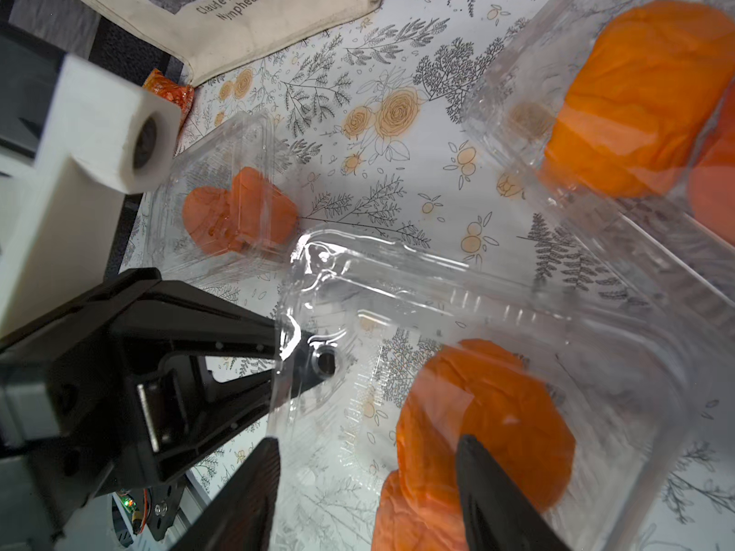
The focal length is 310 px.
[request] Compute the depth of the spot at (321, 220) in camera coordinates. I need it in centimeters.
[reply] Somewhere near 28.4 centimeters.
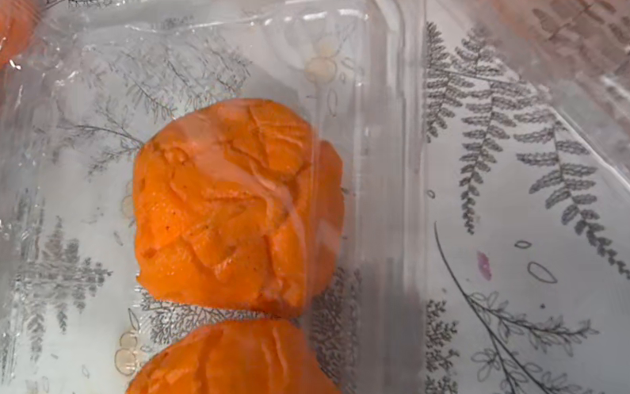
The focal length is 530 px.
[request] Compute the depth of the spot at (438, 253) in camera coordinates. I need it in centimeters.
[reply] Somewhere near 18.5 centimeters.
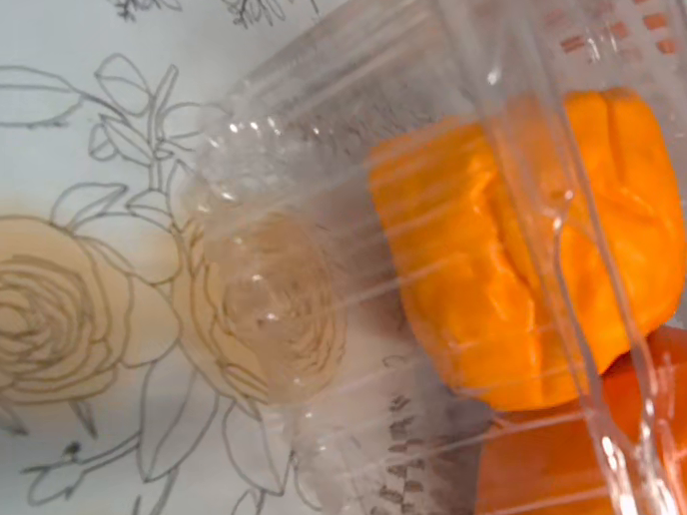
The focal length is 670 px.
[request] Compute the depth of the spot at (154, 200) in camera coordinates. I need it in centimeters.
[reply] Somewhere near 13.2 centimeters.
